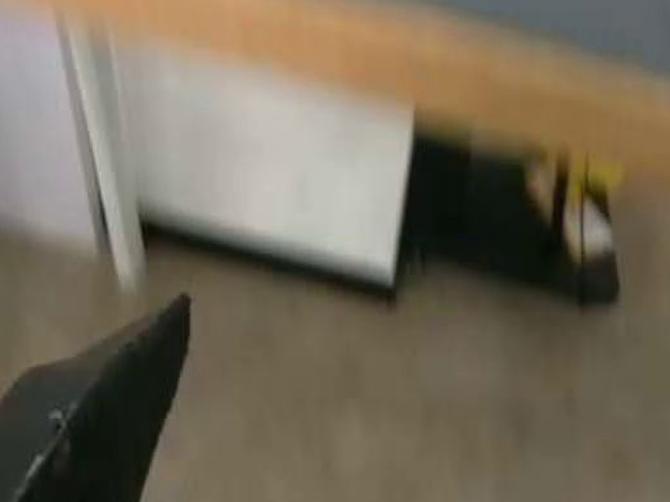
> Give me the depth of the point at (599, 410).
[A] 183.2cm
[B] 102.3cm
[B] 102.3cm
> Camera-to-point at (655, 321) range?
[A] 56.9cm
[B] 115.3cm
[B] 115.3cm
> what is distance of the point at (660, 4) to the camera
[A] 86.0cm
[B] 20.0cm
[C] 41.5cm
[B] 20.0cm
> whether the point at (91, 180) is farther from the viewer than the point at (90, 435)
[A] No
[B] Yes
[B] Yes
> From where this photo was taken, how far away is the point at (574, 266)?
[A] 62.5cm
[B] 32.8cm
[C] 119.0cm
[C] 119.0cm
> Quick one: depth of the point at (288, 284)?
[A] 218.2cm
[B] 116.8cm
[B] 116.8cm
